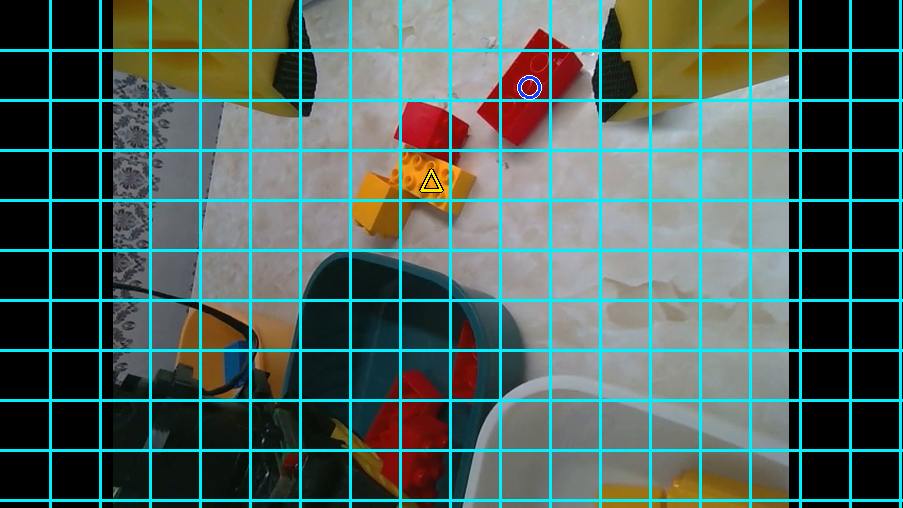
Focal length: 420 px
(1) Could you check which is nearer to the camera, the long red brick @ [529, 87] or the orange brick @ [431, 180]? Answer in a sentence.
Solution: Pretty sure it's the long red brick.
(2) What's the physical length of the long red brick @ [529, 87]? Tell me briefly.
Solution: around 6.3 centimetres
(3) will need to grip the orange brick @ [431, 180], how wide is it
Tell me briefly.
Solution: Maybe 3.1 centimetres.
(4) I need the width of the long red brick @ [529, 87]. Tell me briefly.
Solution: 3.8 centimetres wide.
